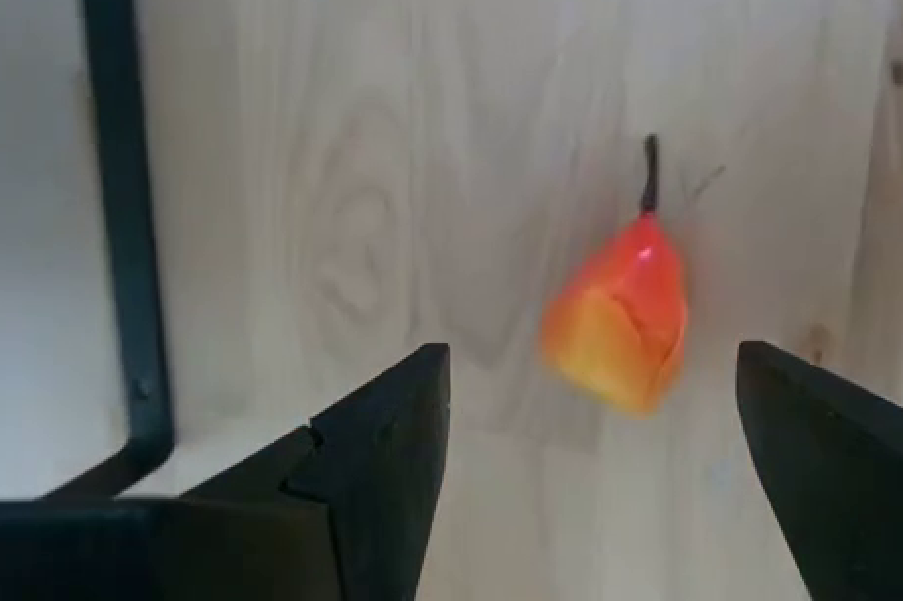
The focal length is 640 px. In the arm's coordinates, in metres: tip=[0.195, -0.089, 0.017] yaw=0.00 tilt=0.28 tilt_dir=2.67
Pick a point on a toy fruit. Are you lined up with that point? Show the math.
Toy fruit: at (620, 310)
Going straight down, the gripper lands at: (590, 363)
Gap right in the image ≈ 0.004 m
Gap up in the image ≈ 0.009 m
Image right, in the arm's axes = (cos(yaw), sin(yaw)) = (cos(0.00), sin(0.00)) = (1.000, 0.000)
Image up, in the arm's axes = (-sin(yaw), cos(yaw)) = (0.000, 1.000)
Move = gap right × image right + gap up × image up = 0.004 × (1.000, 0.000) + 0.009 × (0.000, 1.000) = (0.004, 0.009) m
Goal = tip + move = (0.195, -0.089) + (0.004, 0.009) = (0.199, -0.080) m
Length of the move = √(0.004² + 0.009²) = 0.010 m
Lined up (within 0.02 m)? 0.010 < 0.02, so yes
